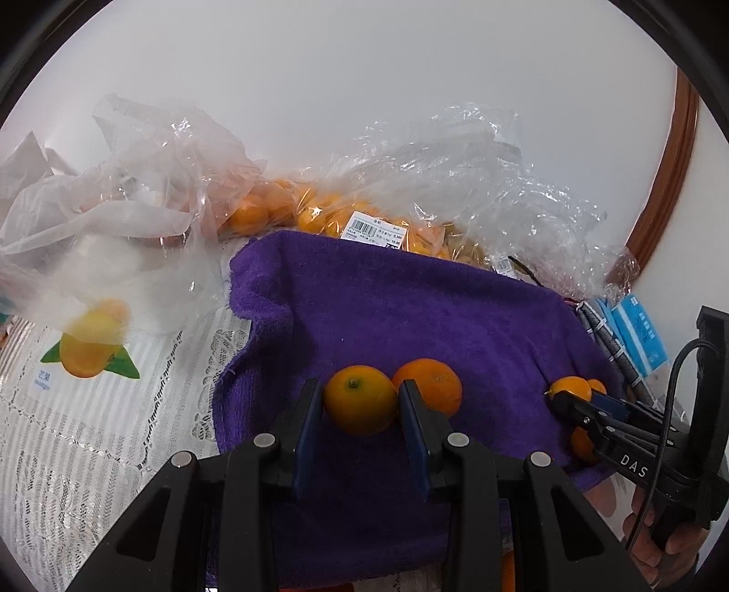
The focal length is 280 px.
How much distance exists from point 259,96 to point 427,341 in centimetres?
32.5

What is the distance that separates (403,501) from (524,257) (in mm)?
324

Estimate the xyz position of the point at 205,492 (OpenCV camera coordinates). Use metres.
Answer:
(-0.045, 0.052, 0.061)

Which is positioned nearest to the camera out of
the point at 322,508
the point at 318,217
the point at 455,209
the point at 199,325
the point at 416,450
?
the point at 416,450

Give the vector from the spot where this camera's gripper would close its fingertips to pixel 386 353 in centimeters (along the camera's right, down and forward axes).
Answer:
(1.8, -1.0, 5.4)

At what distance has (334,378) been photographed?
12.4 centimetres

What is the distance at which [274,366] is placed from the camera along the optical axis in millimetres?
129

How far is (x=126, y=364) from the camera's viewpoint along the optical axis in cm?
12.3

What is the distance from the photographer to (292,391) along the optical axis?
0.471 feet

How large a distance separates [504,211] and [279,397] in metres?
0.356

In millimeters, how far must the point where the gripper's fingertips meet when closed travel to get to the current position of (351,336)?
61

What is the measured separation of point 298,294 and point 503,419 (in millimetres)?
169

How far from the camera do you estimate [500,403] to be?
178mm

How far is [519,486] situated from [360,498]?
0.258 ft

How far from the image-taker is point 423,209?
1.003 feet

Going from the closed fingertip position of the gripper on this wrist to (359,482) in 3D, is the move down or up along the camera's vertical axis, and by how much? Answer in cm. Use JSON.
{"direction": "down", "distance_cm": 4.6}

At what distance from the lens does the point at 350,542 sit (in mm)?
95

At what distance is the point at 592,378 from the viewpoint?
211 mm

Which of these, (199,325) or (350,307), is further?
(350,307)

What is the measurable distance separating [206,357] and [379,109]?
1.043 feet

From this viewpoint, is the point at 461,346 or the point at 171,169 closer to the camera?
the point at 171,169

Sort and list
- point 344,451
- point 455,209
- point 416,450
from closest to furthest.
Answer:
point 416,450 → point 344,451 → point 455,209

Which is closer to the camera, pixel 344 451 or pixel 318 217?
pixel 344 451

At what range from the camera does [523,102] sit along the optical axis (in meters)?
0.253

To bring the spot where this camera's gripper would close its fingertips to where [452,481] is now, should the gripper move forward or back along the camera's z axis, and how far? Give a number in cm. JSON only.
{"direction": "back", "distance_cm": 6.4}

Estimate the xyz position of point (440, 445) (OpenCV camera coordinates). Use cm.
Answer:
(2.5, 3.9, 7.6)

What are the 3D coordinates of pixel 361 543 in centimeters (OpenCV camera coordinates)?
(0.1, 10.3, 9.6)
